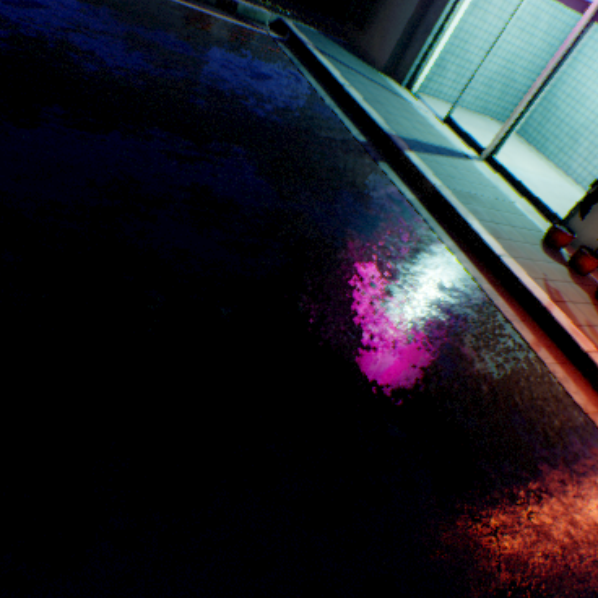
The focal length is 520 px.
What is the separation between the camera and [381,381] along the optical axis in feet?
12.2

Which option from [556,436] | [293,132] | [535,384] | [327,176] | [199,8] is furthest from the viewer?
[199,8]

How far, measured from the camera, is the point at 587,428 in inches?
177

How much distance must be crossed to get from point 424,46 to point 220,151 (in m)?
6.21

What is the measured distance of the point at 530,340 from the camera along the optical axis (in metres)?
5.18

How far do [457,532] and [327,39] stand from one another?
9836mm

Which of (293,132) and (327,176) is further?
(293,132)

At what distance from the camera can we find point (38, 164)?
12.4 feet

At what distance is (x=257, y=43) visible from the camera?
349 inches

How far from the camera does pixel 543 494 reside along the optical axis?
11.8 feet

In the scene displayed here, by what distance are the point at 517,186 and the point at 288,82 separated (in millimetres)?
3831

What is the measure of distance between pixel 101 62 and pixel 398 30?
20.6ft

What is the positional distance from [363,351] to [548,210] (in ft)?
17.1

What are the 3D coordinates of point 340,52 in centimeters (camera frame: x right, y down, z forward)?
(75, -468, 1007)

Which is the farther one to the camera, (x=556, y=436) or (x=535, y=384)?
(x=535, y=384)

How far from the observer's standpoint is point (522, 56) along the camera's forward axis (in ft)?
35.2

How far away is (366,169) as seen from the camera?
6.69 m

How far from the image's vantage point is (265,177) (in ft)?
17.3

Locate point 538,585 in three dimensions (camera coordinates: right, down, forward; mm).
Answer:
(1347, 1630, 3011)

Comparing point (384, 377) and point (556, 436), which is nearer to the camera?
point (384, 377)

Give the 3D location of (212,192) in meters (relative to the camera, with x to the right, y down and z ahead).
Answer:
(-0.79, -0.94, 4.60)

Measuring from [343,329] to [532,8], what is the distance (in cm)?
912

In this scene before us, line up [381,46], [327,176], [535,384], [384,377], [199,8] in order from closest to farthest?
[384,377], [535,384], [327,176], [199,8], [381,46]
